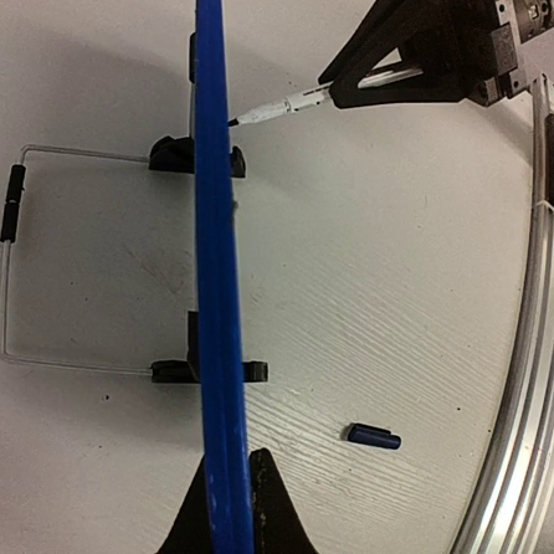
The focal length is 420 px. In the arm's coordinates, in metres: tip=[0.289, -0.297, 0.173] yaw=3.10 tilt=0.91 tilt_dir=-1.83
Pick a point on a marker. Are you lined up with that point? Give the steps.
Marker: at (297, 101)
Going straight down, the gripper lands at: (170, 443)
Gap right in the picture ≈ 0.043 m
Gap up in the picture ≈ 0.171 m
Picture right, in the arm's axes = (cos(yaw), sin(yaw)) = (cos(3.10), sin(3.10)) = (-0.999, 0.042)
Picture up, in the arm's axes = (-sin(yaw), cos(yaw)) = (-0.042, -0.999)
Move = gap right × picture right + gap up × picture up = 0.043 × (-0.999, 0.042) + 0.171 × (-0.042, -0.999) = (-0.050, -0.169) m
Target = tip + move = (0.289, -0.297) + (-0.050, -0.169) = (0.239, -0.466) m
Distance to move = √((-0.050)² + (-0.169)²) = 0.176 m
Lined up (within 0.02 m)? 0.176 ≥ 0.02, so no
